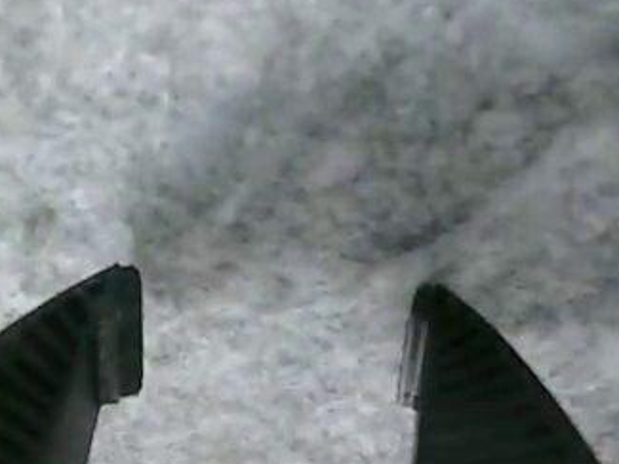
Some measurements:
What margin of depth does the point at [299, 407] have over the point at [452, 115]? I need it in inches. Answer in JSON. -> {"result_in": 1.7}
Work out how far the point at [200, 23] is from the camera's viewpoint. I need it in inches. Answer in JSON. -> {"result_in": 3.3}
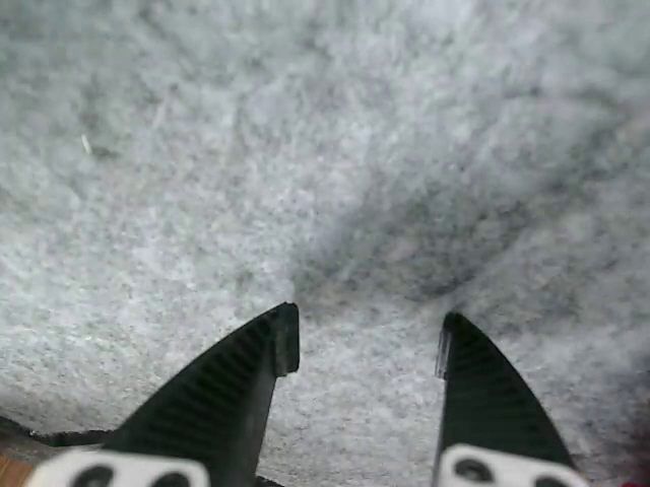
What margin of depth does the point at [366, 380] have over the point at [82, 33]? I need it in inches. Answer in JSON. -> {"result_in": 2.4}
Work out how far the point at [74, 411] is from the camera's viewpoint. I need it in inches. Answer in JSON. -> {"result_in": 7.1}
